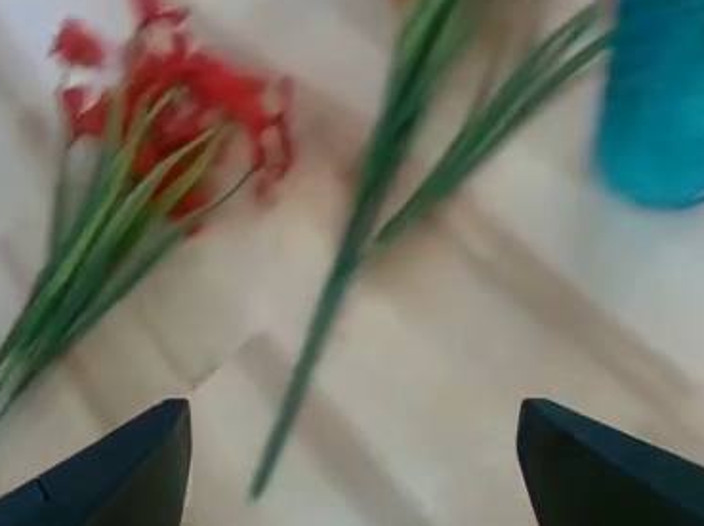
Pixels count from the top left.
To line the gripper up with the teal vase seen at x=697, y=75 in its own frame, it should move 3.9 inches to the right and 2.4 inches up.
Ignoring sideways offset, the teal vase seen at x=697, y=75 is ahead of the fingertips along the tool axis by 3.7 inches.
